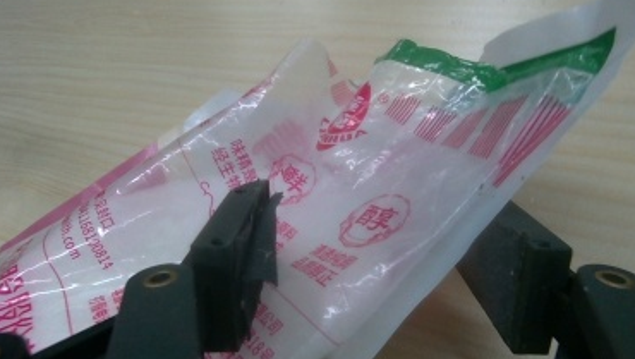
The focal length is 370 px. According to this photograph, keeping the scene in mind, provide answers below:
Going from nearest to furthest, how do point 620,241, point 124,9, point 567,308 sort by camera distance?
point 567,308
point 620,241
point 124,9

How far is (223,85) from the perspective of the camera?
0.752ft

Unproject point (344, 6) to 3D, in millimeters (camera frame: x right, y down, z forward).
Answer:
(18, -118, 254)

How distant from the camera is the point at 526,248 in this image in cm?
7.0

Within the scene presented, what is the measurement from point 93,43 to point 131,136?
15.2 centimetres

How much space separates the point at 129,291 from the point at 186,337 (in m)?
0.017

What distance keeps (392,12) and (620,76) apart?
0.422 ft

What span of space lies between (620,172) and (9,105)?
1.235 feet

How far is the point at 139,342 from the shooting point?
0.171ft

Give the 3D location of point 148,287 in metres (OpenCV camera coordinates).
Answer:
(-0.029, 0.018, 0.064)

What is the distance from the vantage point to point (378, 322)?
0.076m

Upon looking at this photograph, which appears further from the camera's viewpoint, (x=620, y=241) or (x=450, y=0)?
(x=450, y=0)

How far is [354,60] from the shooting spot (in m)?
0.212

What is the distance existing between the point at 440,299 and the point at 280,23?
0.214 meters

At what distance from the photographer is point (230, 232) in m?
0.074

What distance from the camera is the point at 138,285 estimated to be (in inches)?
2.55

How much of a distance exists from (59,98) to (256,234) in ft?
0.856

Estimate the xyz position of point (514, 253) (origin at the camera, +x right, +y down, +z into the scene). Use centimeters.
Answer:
(4.0, 1.5, 7.4)

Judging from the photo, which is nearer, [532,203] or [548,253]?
[548,253]

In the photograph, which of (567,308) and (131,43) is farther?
(131,43)

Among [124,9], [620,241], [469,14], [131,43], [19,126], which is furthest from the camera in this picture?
[124,9]

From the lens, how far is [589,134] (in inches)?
5.69

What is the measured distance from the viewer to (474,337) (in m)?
0.111
